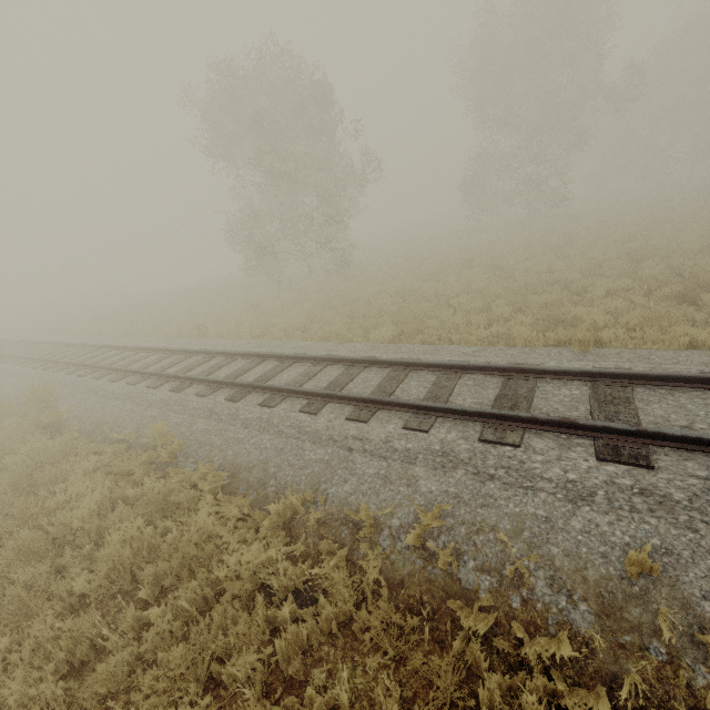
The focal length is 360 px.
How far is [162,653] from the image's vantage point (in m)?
3.66

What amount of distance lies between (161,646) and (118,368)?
9.40 meters

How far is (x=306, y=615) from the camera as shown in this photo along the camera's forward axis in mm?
3871

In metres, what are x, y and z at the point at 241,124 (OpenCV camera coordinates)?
(-5.73, -11.59, 17.88)

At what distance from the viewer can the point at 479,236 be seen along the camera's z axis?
26.5 meters

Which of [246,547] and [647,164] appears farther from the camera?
[647,164]

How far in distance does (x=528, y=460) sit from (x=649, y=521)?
1.25 meters

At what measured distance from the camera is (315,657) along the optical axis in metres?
3.57

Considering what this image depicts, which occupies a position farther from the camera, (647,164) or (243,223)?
(647,164)

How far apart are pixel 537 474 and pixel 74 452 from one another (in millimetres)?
9033

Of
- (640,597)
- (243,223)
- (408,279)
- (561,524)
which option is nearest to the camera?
(640,597)

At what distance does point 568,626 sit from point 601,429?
2391 millimetres

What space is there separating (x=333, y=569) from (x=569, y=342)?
299 inches

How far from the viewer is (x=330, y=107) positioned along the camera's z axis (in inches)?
720

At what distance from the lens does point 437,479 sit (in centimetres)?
472

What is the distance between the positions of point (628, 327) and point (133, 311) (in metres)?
26.5

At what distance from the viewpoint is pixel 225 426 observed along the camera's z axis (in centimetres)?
715

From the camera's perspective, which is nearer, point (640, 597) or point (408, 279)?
point (640, 597)

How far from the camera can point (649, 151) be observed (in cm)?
3362

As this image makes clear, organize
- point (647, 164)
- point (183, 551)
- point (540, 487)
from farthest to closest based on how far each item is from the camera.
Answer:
point (647, 164), point (183, 551), point (540, 487)

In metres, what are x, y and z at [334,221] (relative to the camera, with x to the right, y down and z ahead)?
(-1.08, -7.07, 18.77)

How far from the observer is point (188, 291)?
94.9 feet
